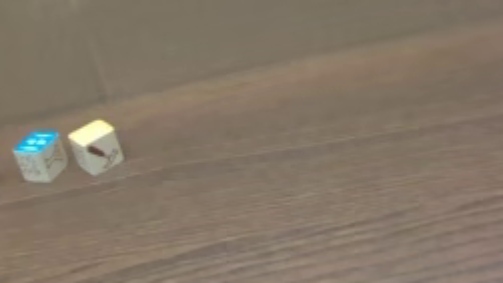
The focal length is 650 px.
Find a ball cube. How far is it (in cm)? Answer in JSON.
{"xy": [39, 151], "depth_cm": 52.7}
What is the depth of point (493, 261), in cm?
33.1
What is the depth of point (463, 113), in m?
0.459
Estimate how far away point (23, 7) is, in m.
0.628
